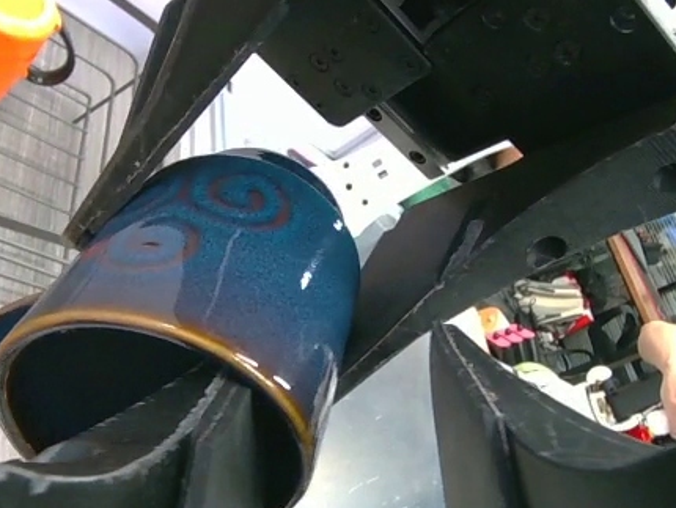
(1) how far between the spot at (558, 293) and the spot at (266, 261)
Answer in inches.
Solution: 166.1 inches
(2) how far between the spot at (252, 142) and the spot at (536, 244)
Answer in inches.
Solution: 26.4 inches
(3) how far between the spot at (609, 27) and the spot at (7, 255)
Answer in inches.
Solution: 17.6 inches
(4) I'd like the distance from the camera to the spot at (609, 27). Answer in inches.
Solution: 4.8 inches
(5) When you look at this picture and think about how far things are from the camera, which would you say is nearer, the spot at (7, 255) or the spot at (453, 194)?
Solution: The spot at (453, 194)
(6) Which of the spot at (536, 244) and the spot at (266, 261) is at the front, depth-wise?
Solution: The spot at (266, 261)
